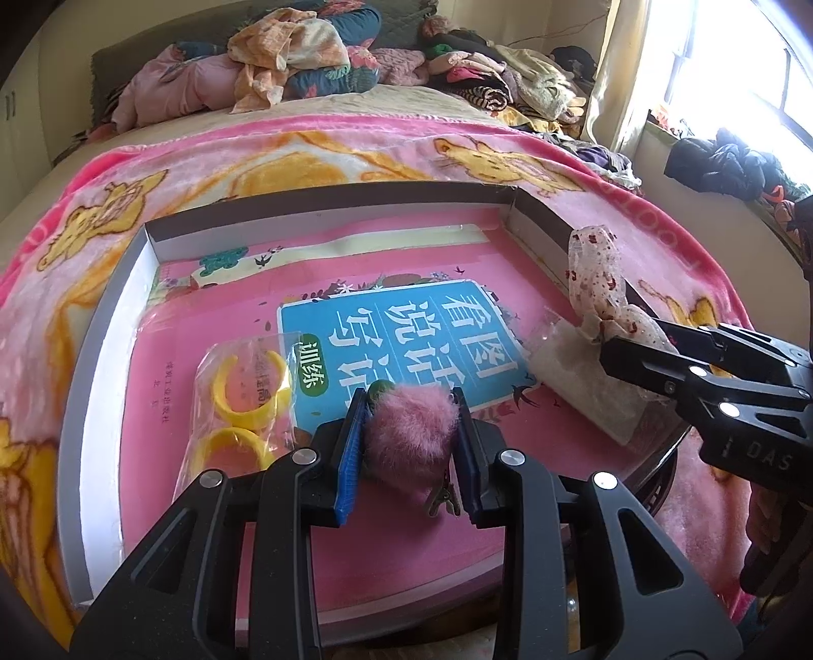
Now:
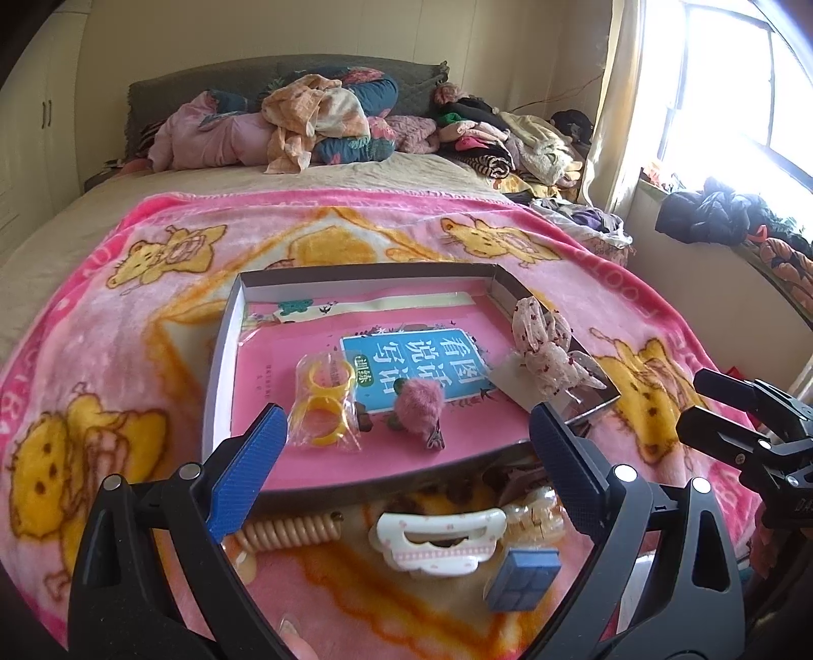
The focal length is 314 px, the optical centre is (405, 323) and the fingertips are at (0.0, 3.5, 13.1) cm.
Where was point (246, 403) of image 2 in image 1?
[137, 433]
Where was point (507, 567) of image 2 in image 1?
out of view
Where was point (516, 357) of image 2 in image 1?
[565, 326]
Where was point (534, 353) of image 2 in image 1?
[612, 313]
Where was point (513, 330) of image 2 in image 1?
[572, 273]
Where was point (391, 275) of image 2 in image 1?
[365, 202]
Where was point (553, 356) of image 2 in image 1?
[638, 320]
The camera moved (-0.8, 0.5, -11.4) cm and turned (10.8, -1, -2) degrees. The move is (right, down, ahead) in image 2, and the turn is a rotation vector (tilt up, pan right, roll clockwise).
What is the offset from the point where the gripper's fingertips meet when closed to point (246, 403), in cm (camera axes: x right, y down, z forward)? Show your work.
In image 1: (137, 433)
Lens distortion: too large to triangulate
Depth ≈ 20.6 cm
Right of the camera ≈ -11.8 cm
Down from the camera ≈ 6.0 cm
From the fingertips = (right, down, depth) − fingertips = (-11.8, 6.0, 20.6) − (0.0, 3.5, 13.1) = (-11.8, 2.5, 7.5) cm
Between the fingers? no
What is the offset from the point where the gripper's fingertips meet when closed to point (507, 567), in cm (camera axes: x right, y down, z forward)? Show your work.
In image 1: out of view, so can't triangulate
Depth ≈ 11.8 cm
Right of the camera ≈ 5.2 cm
Down from the camera ≈ 12.5 cm
From the fingertips = (right, down, depth) − fingertips = (5.2, 12.5, 11.8) − (0.0, 3.5, 13.1) = (5.2, 9.0, -1.3) cm
Between the fingers? no
